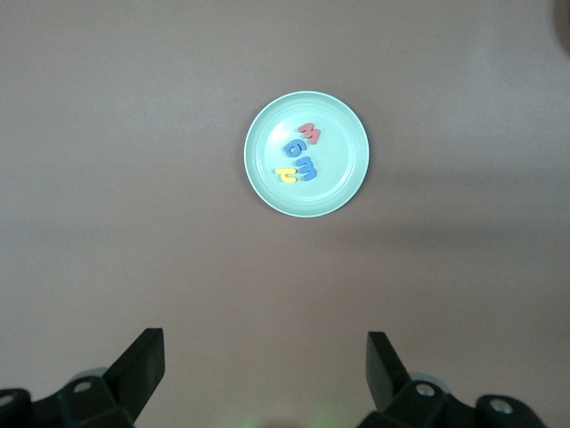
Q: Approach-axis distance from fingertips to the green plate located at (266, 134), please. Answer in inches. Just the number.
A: 16.3
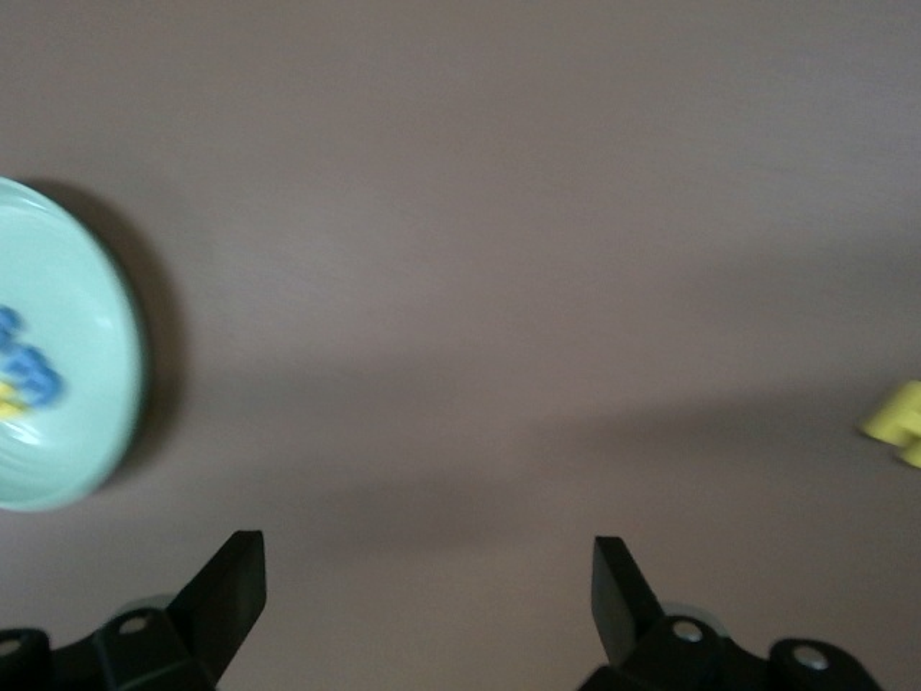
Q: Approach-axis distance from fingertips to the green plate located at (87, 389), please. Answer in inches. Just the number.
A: 6.8
